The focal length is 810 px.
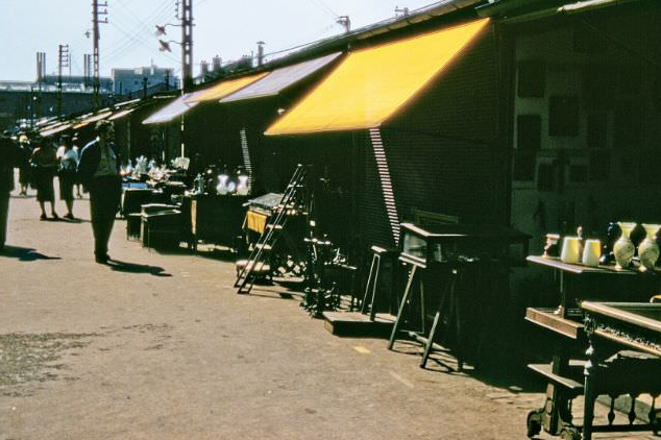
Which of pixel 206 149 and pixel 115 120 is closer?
pixel 206 149

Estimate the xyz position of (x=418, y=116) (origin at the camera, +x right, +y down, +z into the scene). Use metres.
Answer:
(1.15, -1.35, 10.57)

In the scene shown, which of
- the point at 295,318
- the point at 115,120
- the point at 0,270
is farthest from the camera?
the point at 115,120

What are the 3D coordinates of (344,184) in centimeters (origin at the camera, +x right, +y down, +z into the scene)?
(23, -59, 1331)

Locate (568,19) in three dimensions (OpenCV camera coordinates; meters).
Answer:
(2.30, -1.94, 7.91)

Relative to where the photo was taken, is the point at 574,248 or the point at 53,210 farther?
the point at 53,210

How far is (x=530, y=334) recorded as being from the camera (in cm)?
870

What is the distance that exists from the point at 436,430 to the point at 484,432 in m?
0.33

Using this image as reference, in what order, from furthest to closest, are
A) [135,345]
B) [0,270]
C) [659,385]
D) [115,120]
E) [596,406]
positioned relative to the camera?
[115,120]
[0,270]
[135,345]
[596,406]
[659,385]

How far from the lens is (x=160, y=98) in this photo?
32.1 m

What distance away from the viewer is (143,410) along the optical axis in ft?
19.5

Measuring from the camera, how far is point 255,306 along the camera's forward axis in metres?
10.4

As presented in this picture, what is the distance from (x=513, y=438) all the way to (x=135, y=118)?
109ft

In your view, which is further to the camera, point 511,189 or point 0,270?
point 0,270

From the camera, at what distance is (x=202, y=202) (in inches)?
592

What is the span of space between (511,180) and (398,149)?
106 inches

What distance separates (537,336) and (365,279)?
110 inches

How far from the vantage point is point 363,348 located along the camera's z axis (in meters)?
8.20

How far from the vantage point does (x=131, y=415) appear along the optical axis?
581cm

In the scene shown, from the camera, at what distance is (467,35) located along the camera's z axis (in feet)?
29.3

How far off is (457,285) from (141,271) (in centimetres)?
679

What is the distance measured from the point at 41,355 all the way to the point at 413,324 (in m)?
4.12

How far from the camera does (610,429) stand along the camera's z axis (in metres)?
5.36
